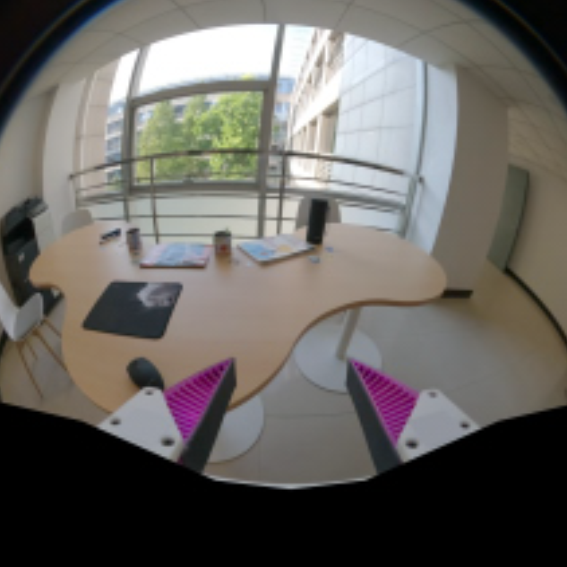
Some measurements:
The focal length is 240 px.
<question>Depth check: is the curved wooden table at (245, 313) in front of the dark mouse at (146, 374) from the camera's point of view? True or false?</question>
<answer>False</answer>
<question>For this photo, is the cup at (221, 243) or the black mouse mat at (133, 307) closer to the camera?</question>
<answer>The black mouse mat</answer>
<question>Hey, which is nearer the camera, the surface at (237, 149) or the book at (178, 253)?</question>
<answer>The book at (178, 253)</answer>
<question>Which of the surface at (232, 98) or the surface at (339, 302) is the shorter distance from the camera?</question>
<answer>The surface at (339, 302)</answer>
